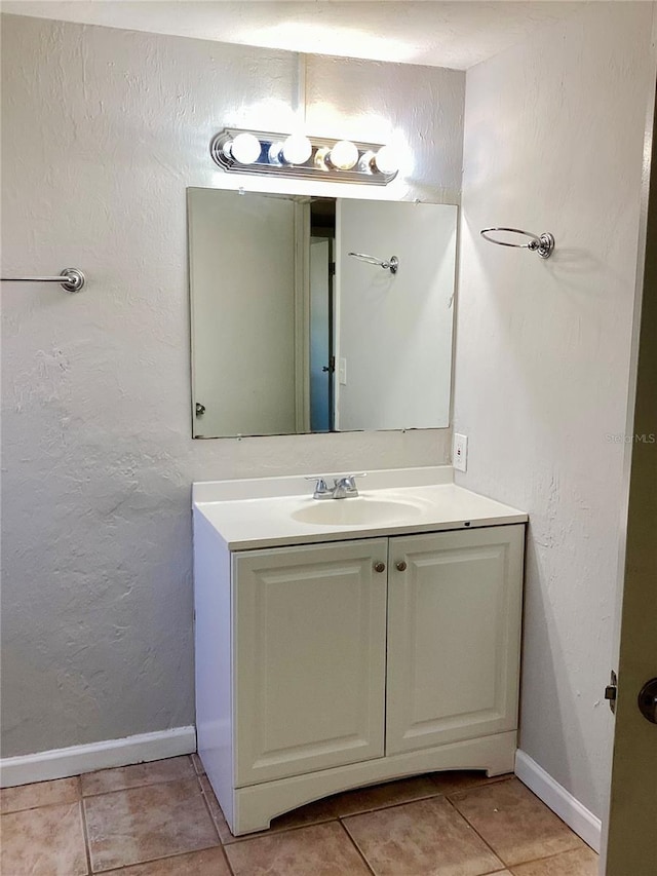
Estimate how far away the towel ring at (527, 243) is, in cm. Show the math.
Edges: (480, 230), (554, 252)
True size ≈ 21.0 cm
Apparent size = √((554 − 480)² + (252 − 230)²) = 77 px
Focal length ≈ 790 px
Depth = focal length × true size / apparent size = 790 × 21.0 / 77 = 215.5 cm
